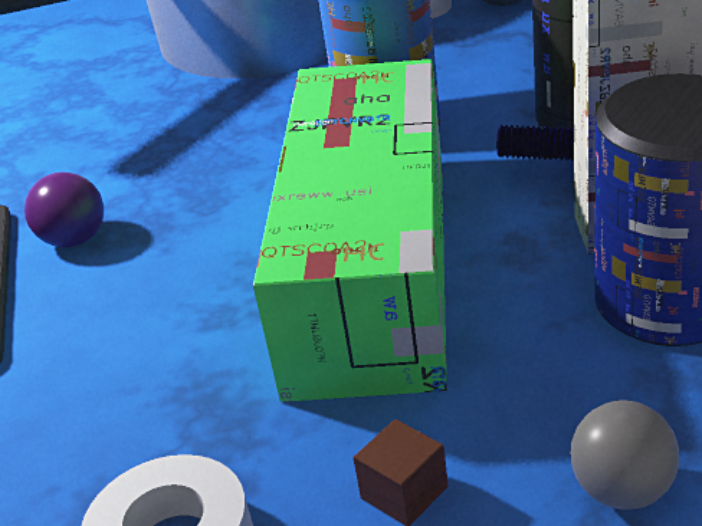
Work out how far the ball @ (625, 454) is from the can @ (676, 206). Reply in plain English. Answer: ~0.113 meters
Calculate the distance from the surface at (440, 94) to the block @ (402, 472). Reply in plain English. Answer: Close to 0.366 meters.
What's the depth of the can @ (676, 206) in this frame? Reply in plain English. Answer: 0.442 meters or so.
